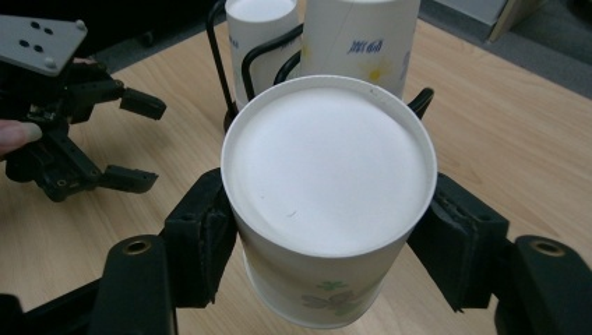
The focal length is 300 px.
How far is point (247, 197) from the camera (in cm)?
7.8
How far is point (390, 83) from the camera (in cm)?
15.8
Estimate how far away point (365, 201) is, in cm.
7.7
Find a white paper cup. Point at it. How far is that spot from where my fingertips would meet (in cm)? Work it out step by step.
Where the fingertips would meet: pixel (319, 184), depth ≈ 11.2 cm
White paper cup: pixel (330, 172), depth ≈ 8.1 cm
Forward = object depth - fingertip depth = 8.1 - 11.2 = -3.1 cm
Right of the fingertips ≈ 0.0 cm
Down from the fingertips ≈ -0.5 cm
Distance = √(forward² + right² + down²) = √((-3.1)² + 0.0² + (-0.5)²) = 3.1 cm
